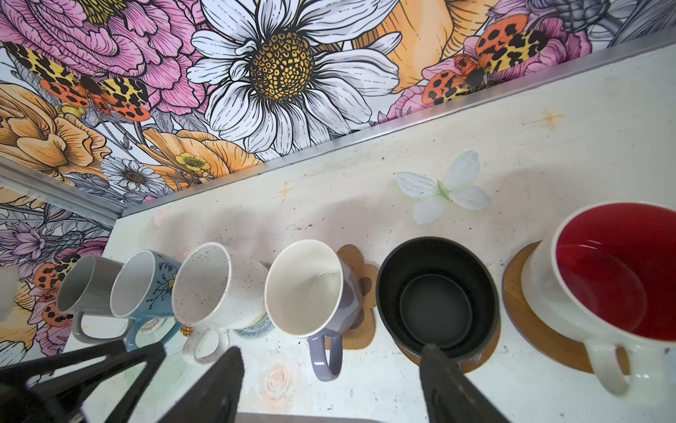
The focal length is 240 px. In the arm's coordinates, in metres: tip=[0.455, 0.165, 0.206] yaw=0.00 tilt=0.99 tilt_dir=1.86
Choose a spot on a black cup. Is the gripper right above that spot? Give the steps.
Black cup: at (435, 287)
Where the gripper would land: (400, 352)
Offset right in the image ≈ 0.046 m
Offset up in the image ≈ 0.058 m
Image right, in the arm's axes = (cos(yaw), sin(yaw)) = (cos(0.00), sin(0.00)) = (1.000, 0.000)
Image up, in the arm's axes = (-sin(yaw), cos(yaw)) = (0.000, 1.000)
Move = offset right · image right + offset up · image up = 0.046 · (1.000, 0.000) + 0.058 · (0.000, 1.000) = (0.046, 0.058) m
Target = tip + move = (0.455, 0.165) + (0.046, 0.058) = (0.501, 0.223) m
Length of the move = √(0.046² + 0.058²) = 0.074 m
Lined up (within 0.02 m)? 0.074 ≥ 0.02, so no
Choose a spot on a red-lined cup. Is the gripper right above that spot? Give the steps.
Red-lined cup: at (599, 274)
Where the gripper would land: (400, 352)
Offset right in the image ≈ 0.179 m
Offset up in the image ≈ 0.057 m
Image right, in the arm's axes = (cos(yaw), sin(yaw)) = (cos(0.00), sin(0.00)) = (1.000, 0.000)
Image up, in the arm's axes = (-sin(yaw), cos(yaw)) = (0.000, 1.000)
Move = offset right · image right + offset up · image up = 0.179 · (1.000, 0.000) + 0.057 · (0.000, 1.000) = (0.179, 0.057) m
Target = tip + move = (0.455, 0.165) + (0.179, 0.057) = (0.634, 0.222) m
Length of the move = √(0.179² + 0.057²) = 0.188 m
Lined up (within 0.02 m)? 0.188 ≥ 0.02, so no
